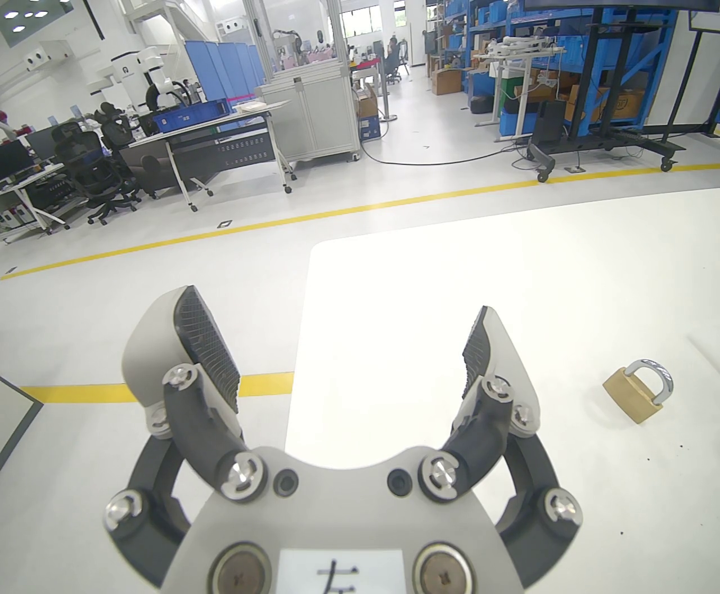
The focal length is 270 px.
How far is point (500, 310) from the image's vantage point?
1.130ft

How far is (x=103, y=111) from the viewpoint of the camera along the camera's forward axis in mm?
3020

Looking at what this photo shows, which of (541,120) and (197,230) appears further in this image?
(197,230)

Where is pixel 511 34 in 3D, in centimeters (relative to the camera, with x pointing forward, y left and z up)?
(293.9, -193.3, 315.1)

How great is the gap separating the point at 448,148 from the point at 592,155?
124.6cm

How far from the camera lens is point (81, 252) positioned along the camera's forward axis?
265.7 cm

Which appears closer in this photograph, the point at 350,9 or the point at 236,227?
the point at 236,227

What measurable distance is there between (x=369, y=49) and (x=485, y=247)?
7.18 m

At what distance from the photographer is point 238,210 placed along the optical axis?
2576mm

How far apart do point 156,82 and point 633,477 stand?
14.580ft

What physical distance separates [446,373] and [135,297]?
87.97 inches

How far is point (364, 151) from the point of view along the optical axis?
123.42 inches

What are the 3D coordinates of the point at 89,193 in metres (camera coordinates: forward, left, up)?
(3.139, 3.240, 1.295)

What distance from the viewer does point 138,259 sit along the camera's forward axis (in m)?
2.25

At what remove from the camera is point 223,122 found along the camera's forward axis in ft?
7.64

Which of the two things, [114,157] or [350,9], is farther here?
[350,9]

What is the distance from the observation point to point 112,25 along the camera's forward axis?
415.4 centimetres

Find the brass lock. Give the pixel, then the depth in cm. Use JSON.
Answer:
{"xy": [633, 396], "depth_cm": 22.9}
